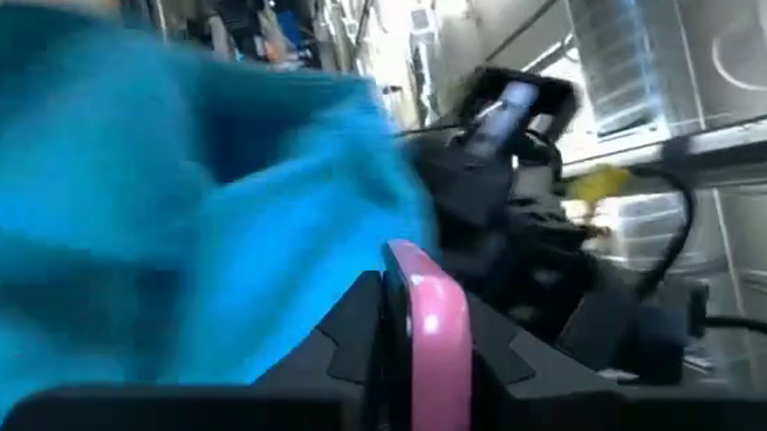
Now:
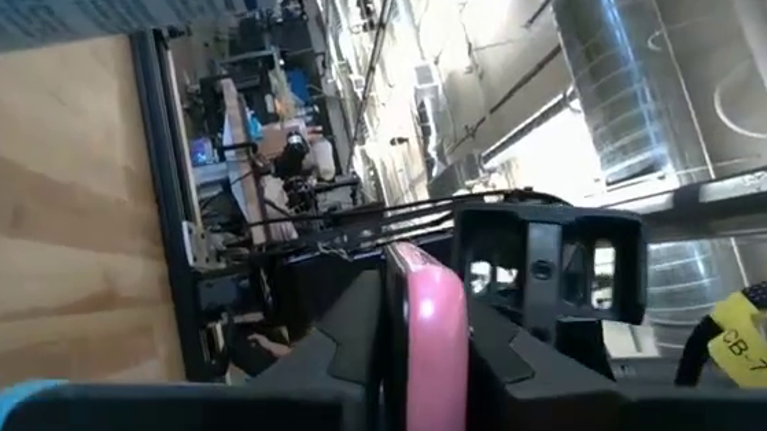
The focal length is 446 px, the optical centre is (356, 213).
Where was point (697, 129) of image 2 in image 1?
[693, 81]
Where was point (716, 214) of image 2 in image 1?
[705, 165]
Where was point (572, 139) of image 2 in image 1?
hidden
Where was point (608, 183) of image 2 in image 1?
[600, 134]
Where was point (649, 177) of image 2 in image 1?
[641, 129]
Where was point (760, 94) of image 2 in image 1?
[759, 44]
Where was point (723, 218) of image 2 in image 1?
[712, 169]
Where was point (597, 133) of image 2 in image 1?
[592, 84]
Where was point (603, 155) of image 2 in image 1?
[596, 107]
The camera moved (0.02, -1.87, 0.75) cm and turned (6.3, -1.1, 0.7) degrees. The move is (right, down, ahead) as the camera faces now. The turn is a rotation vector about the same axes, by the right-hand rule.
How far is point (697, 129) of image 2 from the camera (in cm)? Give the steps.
Same point in image 1: (693, 81)
Lens distortion: small
Without the rotation = (693, 81) rotated by (-6.3, 1.1, -0.7) degrees = (696, 127)
Shift in y = 127 - 129 = -2 px, too small to triangulate
Estimated depth ~ 238.8 cm
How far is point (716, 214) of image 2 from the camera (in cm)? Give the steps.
Same point in image 1: (705, 165)
Lens distortion: small
Without the rotation = (705, 165) rotated by (-6.3, 1.1, -0.7) degrees = (716, 210)
Shift in y = 210 - 214 = -4 px, too small to triangulate
Estimated depth ~ 163.6 cm
